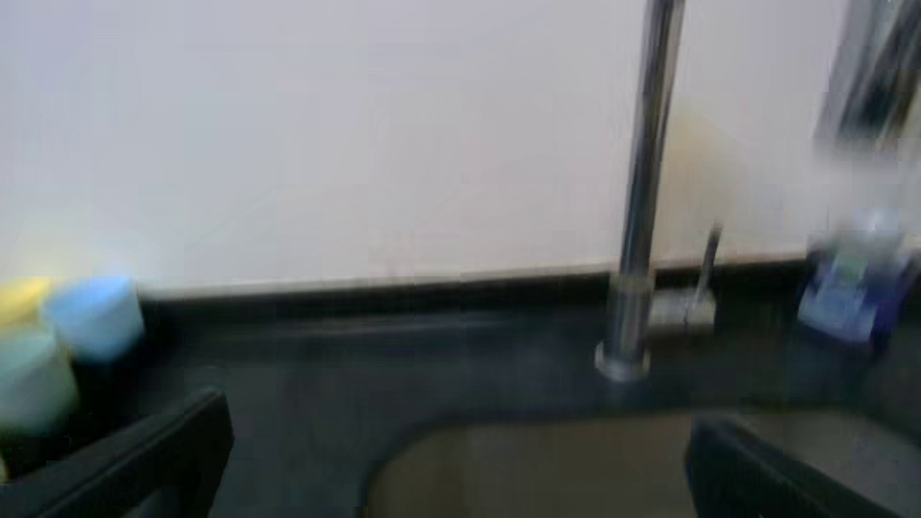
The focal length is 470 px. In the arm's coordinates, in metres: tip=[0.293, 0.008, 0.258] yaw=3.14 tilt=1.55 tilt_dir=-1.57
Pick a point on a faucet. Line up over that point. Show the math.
Faucet: pixel (643, 187)
Where the gripper would land: below the image
Gap right in the image ≈ 0.128 m
Gap up in the image ≈ 0.269 m
Image right, in the arm's axes = (cos(yaw), sin(yaw)) = (cos(3.14), sin(3.14)) = (-1.000, 0.002)
Image up, in the arm's axes = (-sin(yaw), cos(yaw)) = (-0.002, -1.000)
Move = gap right × image right + gap up × image up = 0.128 × (-1.000, 0.002) + 0.269 × (-0.002, -1.000) = (-0.129, -0.269) m
Target = tip + move = (0.293, 0.008) + (-0.129, -0.269) = (0.164, -0.261) m
Length of the move = √((-0.129)² + (-0.269)²) = 0.298 m
Lined up already (within 0.02 m)? 0.298 ≥ 0.02, so no
